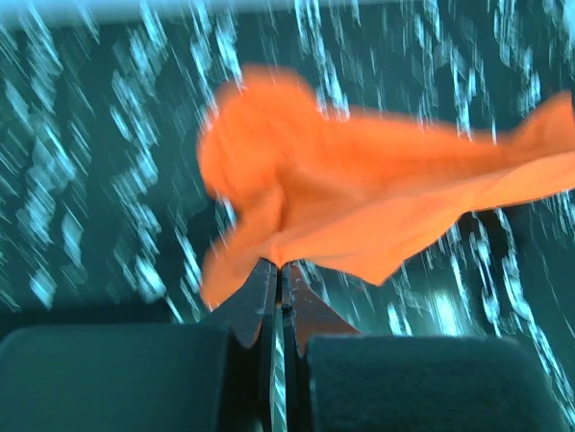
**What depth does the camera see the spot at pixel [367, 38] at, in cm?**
It's roughly 58.9 centimeters from the lens.

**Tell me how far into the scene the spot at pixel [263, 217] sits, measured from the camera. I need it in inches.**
Somewhere near 18.4 inches.

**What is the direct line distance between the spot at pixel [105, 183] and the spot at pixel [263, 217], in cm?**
Looks like 21.3 centimeters.

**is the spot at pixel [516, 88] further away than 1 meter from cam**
no

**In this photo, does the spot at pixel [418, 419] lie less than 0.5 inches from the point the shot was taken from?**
no

